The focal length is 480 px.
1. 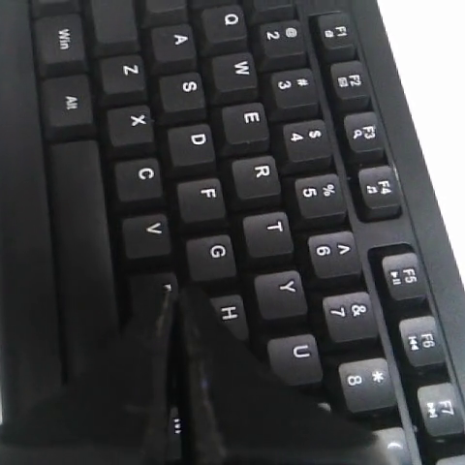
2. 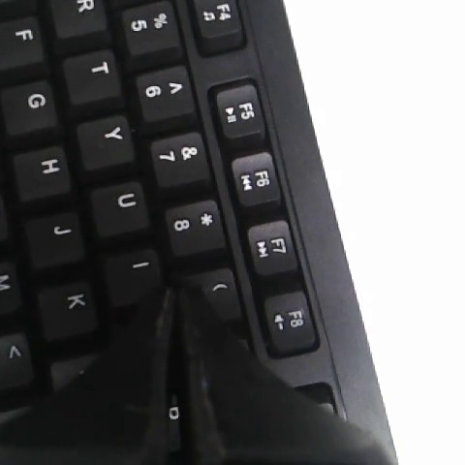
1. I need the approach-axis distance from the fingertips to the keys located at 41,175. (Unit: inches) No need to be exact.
1
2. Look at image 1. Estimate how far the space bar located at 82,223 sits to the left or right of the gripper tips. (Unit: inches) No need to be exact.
left: 1
